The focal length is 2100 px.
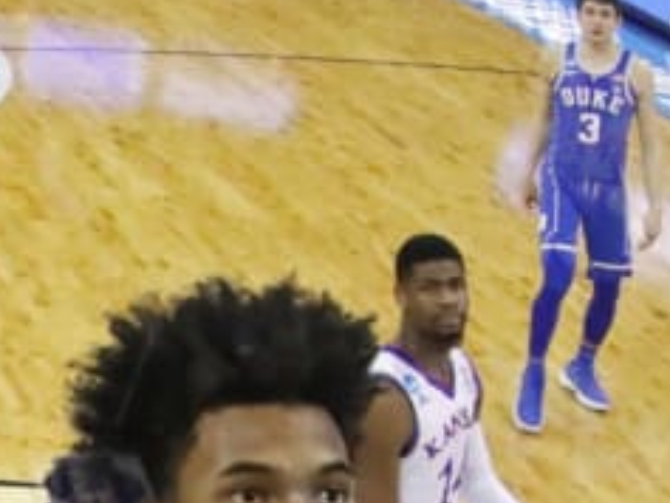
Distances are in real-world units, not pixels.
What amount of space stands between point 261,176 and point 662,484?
336 centimetres

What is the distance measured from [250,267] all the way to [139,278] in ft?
1.52

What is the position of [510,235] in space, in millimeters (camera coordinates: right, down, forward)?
(786, -72, 9468)

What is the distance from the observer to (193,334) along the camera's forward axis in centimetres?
253

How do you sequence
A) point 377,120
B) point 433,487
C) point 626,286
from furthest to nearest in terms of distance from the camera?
point 377,120 > point 626,286 > point 433,487

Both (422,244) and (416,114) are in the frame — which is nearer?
(422,244)

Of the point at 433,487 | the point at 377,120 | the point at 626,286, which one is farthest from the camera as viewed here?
the point at 377,120

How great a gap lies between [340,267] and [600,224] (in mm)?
1397

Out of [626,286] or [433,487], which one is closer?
[433,487]

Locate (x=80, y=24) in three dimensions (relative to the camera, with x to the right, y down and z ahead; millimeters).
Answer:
(-1458, -1310, 12525)

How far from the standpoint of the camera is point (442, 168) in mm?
10360

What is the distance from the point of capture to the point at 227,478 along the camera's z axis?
2355 millimetres

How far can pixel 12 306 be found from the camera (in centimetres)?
832

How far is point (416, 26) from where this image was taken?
42.9ft

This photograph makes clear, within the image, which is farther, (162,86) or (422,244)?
(162,86)

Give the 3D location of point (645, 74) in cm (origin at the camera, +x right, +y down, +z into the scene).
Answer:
(116, -66, 784)

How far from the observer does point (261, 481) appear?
2.34 m

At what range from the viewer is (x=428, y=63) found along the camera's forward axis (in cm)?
1229

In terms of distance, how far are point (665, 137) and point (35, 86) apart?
3.32m

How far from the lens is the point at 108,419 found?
2628 millimetres

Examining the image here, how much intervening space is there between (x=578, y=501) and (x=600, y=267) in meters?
1.10

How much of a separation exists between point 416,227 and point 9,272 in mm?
1831

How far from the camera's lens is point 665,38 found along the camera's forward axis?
1337 centimetres
